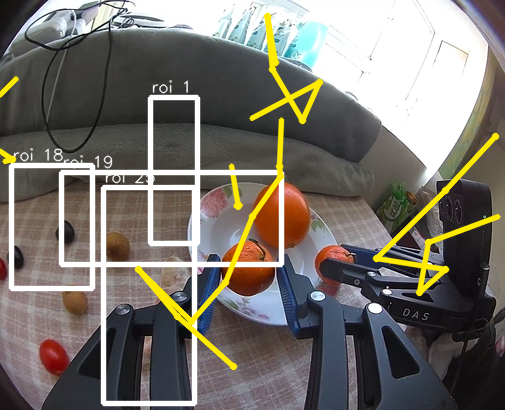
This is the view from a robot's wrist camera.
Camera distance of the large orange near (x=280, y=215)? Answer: 19.5 centimeters.
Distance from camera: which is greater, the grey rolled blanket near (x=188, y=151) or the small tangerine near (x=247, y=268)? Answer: The grey rolled blanket.
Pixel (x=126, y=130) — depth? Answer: 18.8 centimeters.
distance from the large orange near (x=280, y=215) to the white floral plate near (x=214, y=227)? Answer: 7.0 centimeters.
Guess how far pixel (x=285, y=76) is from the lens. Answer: 22.6 centimeters.
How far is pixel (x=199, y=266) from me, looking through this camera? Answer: 15.2 centimeters.
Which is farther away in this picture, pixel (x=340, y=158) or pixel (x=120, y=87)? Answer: Pixel (x=340, y=158).
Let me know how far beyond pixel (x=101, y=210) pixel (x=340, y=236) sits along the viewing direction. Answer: 11.9 centimeters.
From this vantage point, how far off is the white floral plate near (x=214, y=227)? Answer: 20.4 centimeters.
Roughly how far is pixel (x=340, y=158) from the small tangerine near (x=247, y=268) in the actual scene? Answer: 35.4 centimeters.
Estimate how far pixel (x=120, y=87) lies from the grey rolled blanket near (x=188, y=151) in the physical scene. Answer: 12.9 centimeters.
